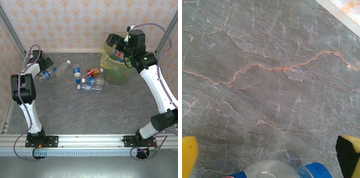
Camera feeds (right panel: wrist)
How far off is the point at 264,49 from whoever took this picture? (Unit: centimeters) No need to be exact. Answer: 17 centimeters
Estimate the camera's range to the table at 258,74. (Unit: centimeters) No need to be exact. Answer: 16 centimeters
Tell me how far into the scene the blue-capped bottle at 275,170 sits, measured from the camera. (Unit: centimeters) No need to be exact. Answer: 14 centimeters
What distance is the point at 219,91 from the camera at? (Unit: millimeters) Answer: 144 millimeters
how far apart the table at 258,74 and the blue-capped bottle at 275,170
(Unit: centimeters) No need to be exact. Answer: 10 centimeters
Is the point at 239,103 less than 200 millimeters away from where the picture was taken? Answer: yes
